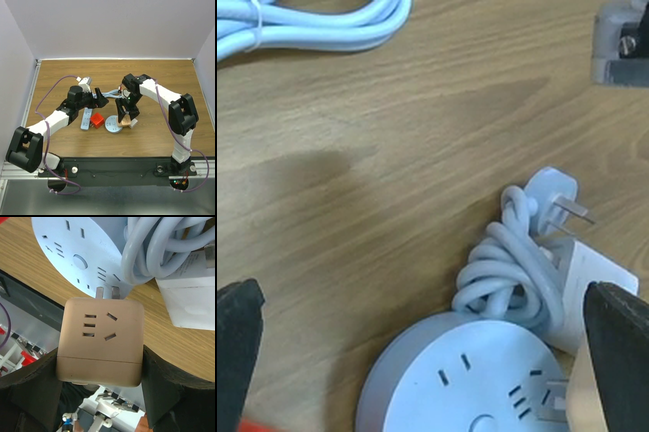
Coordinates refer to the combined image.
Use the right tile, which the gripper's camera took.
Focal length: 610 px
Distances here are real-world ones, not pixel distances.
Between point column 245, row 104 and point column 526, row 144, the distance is 16.3 cm.
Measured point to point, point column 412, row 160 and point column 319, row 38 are 7.4 cm apart.
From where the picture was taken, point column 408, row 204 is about 30.2 cm away.
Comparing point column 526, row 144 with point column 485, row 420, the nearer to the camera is point column 485, row 420.
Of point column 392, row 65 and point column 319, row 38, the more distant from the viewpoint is point column 392, row 65.
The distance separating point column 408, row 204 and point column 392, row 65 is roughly 7.1 cm.
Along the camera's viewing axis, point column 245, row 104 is 26.3 cm out.
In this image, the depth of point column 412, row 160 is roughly 30.6 cm.
